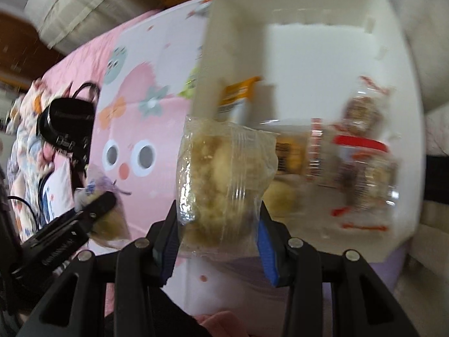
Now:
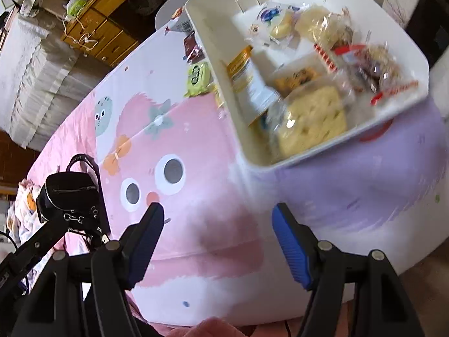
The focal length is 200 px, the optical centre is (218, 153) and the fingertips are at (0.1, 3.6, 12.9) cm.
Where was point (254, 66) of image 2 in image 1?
[242, 111]
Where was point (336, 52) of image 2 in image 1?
[336, 140]
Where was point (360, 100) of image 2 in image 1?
[324, 201]
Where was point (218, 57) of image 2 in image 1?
[220, 74]
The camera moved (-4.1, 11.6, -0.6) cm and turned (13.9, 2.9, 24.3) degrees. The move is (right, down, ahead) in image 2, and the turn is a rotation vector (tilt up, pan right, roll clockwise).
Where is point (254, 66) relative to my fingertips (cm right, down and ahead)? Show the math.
In image 1: (242, 111)
Lens distortion: too large to triangulate
Depth ≈ 23.9 cm
Right of the camera ≈ 4.6 cm
Down from the camera ≈ -11.3 cm
From the fingertips = (right, down, depth) - fingertips = (4.6, -11.3, 23.9) - (0.1, 3.6, 12.9) = (4.5, -14.9, 11.0) cm
Would the fingertips close on that exact spot? no
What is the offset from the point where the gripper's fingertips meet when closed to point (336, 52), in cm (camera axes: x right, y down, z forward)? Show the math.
In image 1: (336, 140)
Lens distortion: too large to triangulate
Depth ≈ 19.5 cm
Right of the camera ≈ 14.9 cm
Down from the camera ≈ -12.7 cm
From the fingertips = (right, down, depth) - fingertips = (14.9, -12.7, 19.5) - (0.1, 3.6, 12.9) = (14.8, -16.3, 6.6) cm
Would the fingertips close on that exact spot? no
